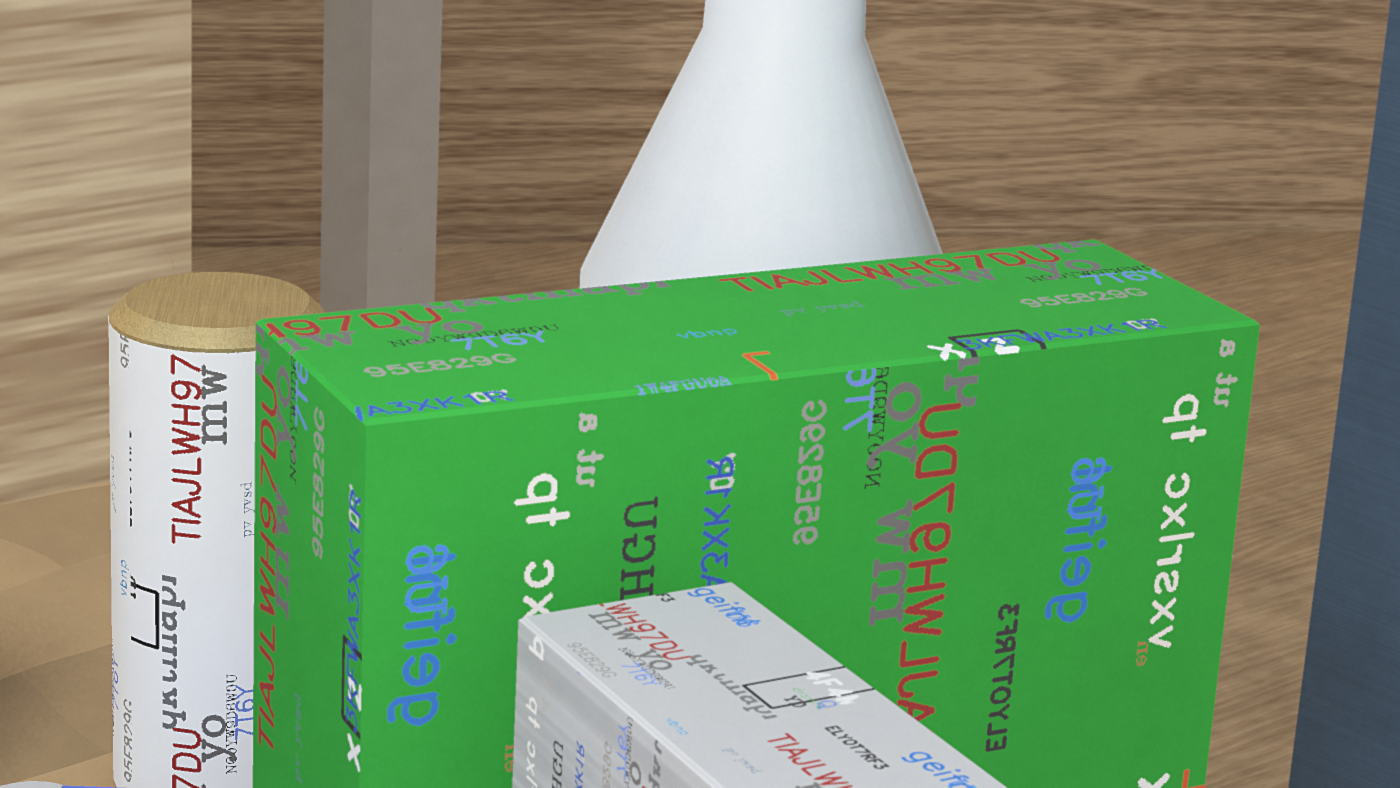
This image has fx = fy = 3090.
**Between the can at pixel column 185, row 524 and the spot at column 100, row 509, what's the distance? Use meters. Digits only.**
0.239

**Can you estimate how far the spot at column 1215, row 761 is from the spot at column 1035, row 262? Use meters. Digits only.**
1.805

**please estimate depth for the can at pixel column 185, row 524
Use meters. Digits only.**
0.753

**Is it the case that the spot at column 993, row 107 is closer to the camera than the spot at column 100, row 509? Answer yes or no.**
no

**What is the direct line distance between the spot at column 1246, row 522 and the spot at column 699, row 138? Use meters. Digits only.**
2.265

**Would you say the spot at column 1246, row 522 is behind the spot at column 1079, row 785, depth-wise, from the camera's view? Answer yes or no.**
yes

